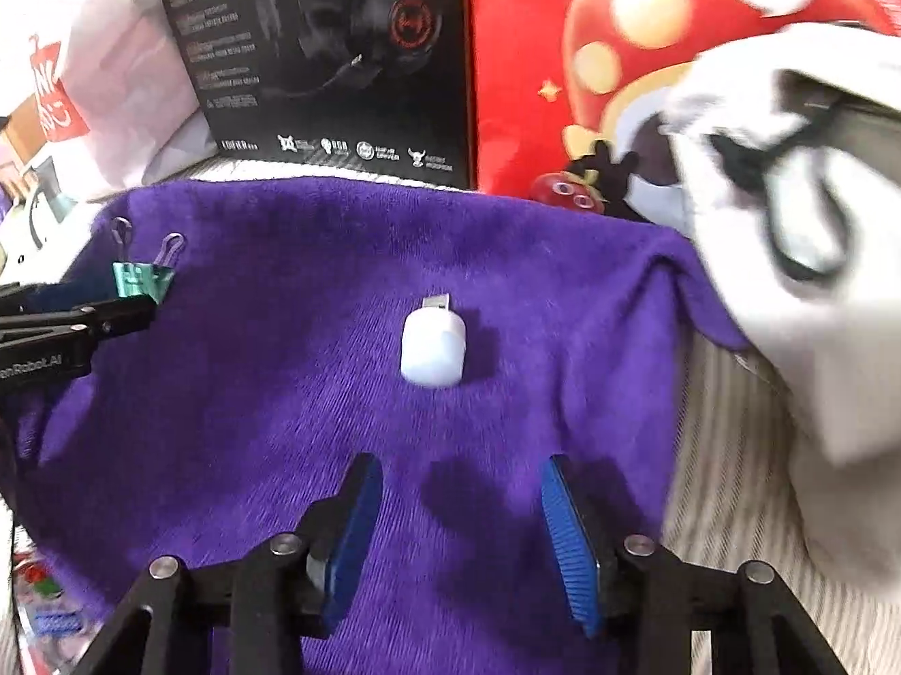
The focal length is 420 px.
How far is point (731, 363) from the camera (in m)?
0.163
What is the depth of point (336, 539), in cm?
7.8
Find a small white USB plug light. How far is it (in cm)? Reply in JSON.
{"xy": [434, 345], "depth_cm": 14.5}
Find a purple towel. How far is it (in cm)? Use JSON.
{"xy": [291, 386], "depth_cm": 16.1}
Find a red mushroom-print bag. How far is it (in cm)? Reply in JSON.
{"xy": [692, 32], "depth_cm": 8.9}
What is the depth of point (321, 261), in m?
0.190
